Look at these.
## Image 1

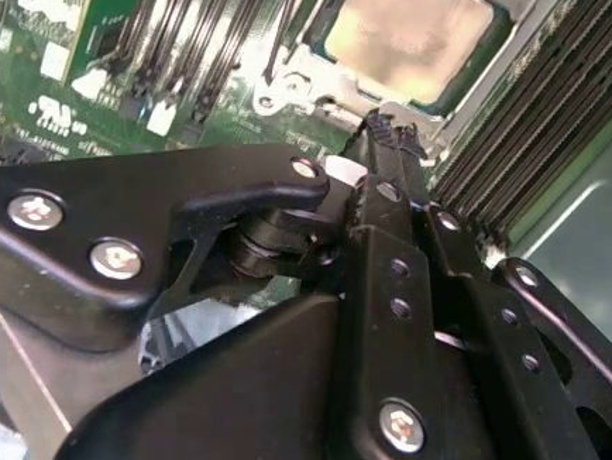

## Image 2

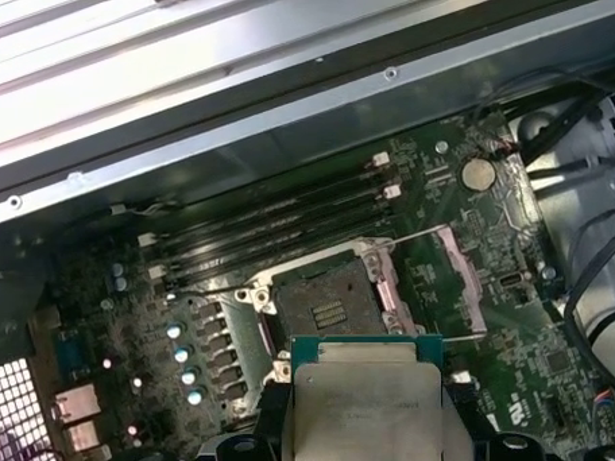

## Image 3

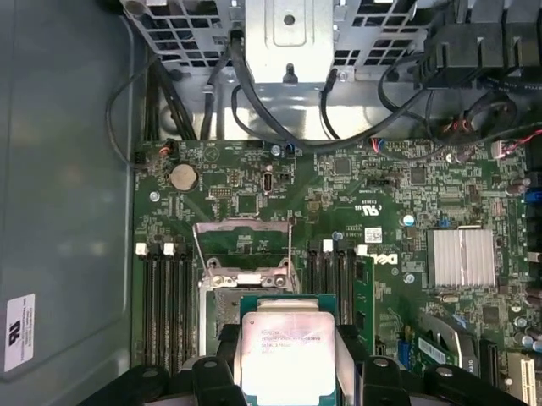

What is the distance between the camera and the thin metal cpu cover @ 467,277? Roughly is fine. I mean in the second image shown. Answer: Its depth is about 27 cm.
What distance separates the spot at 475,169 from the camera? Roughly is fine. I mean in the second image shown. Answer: 32 cm from the camera.
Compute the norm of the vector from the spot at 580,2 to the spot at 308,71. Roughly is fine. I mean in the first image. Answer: Around 9 cm.
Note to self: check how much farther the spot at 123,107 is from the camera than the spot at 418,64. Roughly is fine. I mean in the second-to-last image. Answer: Around 18 cm deeper.
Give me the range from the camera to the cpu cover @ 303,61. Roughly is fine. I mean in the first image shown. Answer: Roughly 18 cm.
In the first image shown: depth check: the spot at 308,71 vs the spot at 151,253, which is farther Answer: The spot at 308,71.
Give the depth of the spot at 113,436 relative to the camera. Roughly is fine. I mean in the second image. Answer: About 33 cm from the camera.
